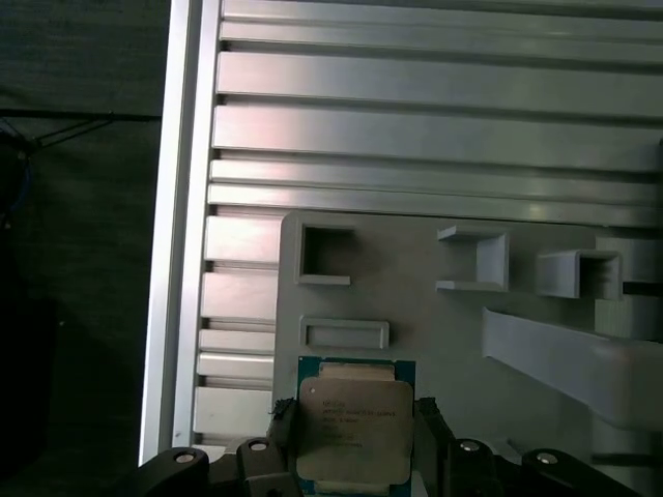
camera to the cpu @ (355, 425) distance pls

15.0 centimeters

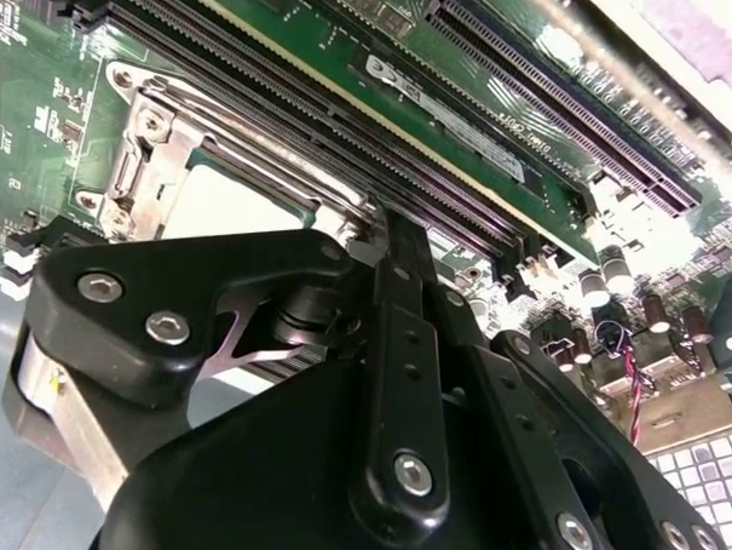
camera to the chip @ (224, 205) distance pls

15.3 centimeters

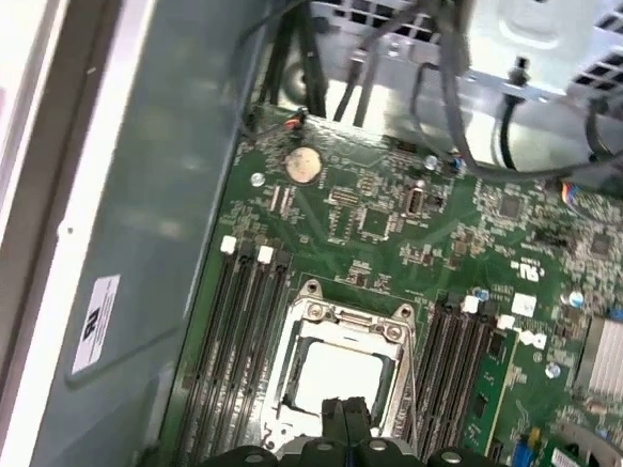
camera to the cpu @ (341, 371) distance pls

23.3 centimeters

